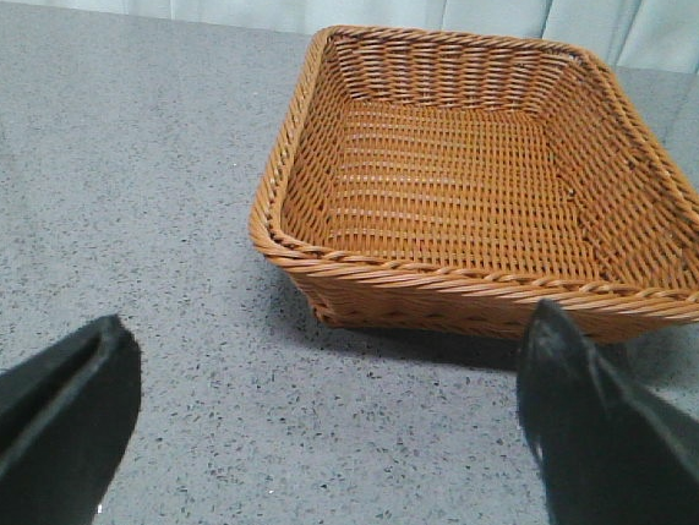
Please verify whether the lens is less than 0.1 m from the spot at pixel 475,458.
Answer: No
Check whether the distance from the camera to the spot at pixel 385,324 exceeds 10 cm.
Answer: Yes
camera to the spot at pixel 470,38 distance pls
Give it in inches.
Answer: About 21 in
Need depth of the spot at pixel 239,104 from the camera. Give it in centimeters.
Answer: About 54 cm
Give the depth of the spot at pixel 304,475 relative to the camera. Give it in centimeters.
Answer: About 26 cm
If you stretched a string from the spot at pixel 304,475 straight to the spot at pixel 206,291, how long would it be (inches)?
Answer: About 5 in
